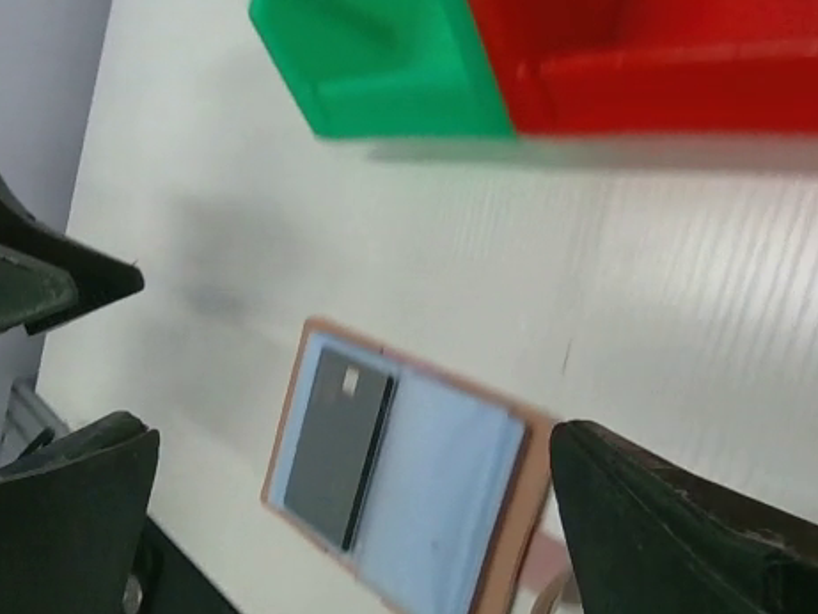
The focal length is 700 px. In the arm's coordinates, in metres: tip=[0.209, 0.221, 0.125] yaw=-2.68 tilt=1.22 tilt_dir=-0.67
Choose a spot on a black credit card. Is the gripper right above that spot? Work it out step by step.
Black credit card: pixel (350, 400)
Where the gripper would land: (635, 437)
Offset right in the picture ≈ -0.136 m
Offset up in the picture ≈ 0.017 m
Picture right, in the arm's axes = (cos(yaw), sin(yaw)) = (cos(-2.68), sin(-2.68)) = (-0.895, -0.445)
Picture up, in the arm's axes = (-sin(yaw), cos(yaw)) = (0.445, -0.895)
Move = offset right × picture right + offset up × picture up = -0.136 × (-0.895, -0.445) + 0.017 × (0.445, -0.895) = (0.129, 0.045) m
New position = tip + move = (0.209, 0.221) + (0.129, 0.045) = (0.338, 0.266) m
Distance to move = √(0.129² + 0.045²) = 0.137 m
Lined up (within 0.02 m)? 0.137 ≥ 0.02, so no
